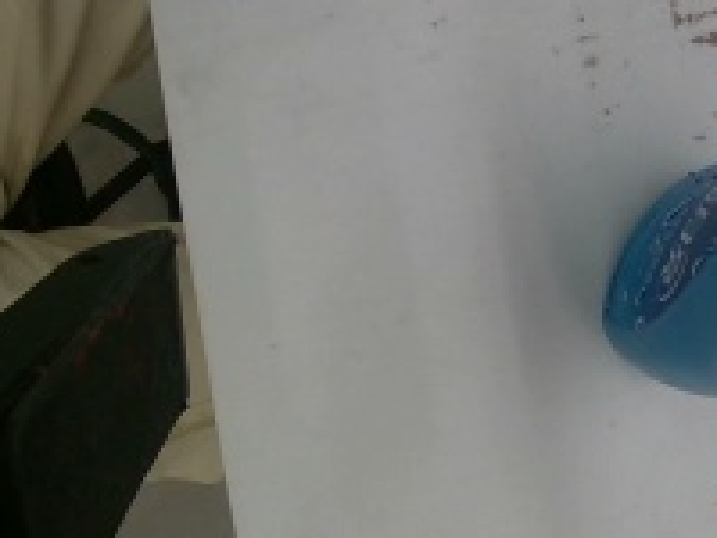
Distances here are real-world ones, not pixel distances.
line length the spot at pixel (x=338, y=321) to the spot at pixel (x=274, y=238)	4.5cm
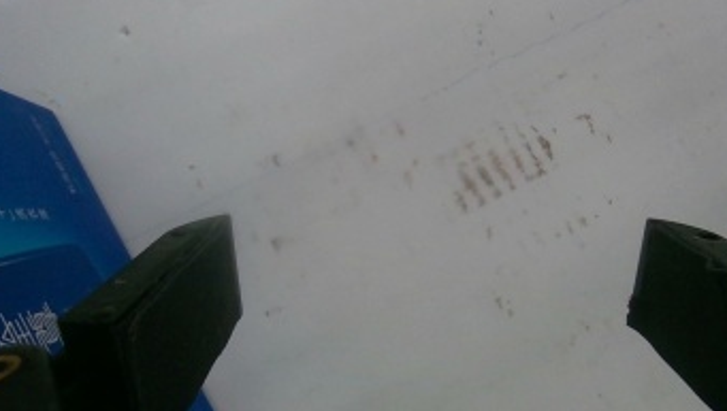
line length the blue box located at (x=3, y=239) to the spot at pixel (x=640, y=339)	34.8cm
